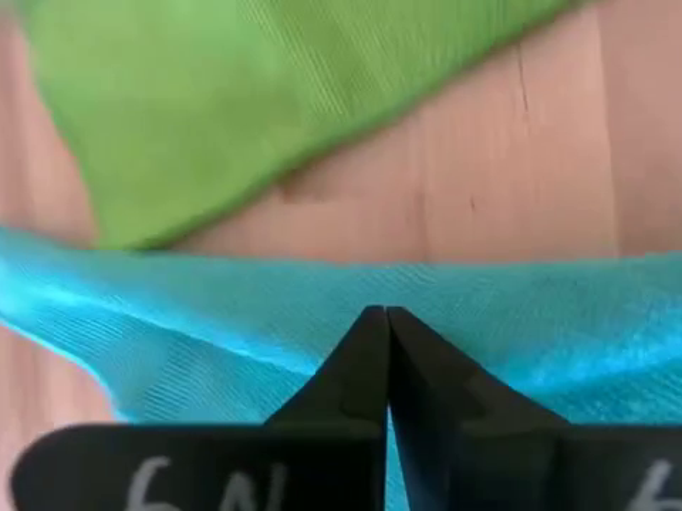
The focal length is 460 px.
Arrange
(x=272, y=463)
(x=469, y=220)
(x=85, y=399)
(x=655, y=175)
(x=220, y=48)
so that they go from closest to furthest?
(x=272, y=463), (x=655, y=175), (x=469, y=220), (x=220, y=48), (x=85, y=399)

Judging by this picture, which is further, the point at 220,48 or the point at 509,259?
the point at 220,48

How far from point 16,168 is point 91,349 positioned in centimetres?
10.3

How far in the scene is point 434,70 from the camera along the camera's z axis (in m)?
0.127

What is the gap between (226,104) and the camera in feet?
0.512

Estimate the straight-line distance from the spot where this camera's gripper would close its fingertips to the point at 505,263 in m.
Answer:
0.037

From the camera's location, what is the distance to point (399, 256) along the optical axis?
13.5 centimetres

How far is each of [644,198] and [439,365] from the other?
0.071m

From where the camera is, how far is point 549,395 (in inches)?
4.37

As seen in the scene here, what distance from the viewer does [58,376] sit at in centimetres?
20.9

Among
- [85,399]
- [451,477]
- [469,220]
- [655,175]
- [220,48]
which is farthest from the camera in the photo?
[85,399]

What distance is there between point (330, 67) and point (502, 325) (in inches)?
3.51

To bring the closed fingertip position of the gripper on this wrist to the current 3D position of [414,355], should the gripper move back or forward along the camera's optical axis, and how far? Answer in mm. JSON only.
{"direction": "back", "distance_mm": 30}

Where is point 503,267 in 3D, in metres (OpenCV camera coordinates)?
(0.042, 0.003, 0.119)

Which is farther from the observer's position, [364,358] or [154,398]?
[154,398]

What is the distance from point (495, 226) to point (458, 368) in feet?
0.194

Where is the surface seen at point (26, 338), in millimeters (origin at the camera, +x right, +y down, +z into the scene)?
(-149, 39, 220)

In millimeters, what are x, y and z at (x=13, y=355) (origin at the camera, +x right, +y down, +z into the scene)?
(-159, 49, 226)

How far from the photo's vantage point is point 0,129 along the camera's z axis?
0.224 meters

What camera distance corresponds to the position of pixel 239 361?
15.4 centimetres

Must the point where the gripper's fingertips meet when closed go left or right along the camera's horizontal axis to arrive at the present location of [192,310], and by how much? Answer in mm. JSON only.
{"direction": "left", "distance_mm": 62}

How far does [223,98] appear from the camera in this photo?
0.157 metres

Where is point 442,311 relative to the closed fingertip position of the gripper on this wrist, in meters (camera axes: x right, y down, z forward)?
(0.014, -0.003, 0.013)

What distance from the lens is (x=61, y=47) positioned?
194 mm

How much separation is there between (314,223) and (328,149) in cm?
2.3

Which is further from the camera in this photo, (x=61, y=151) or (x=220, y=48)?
(x=61, y=151)

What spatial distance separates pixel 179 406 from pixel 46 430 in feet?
0.345
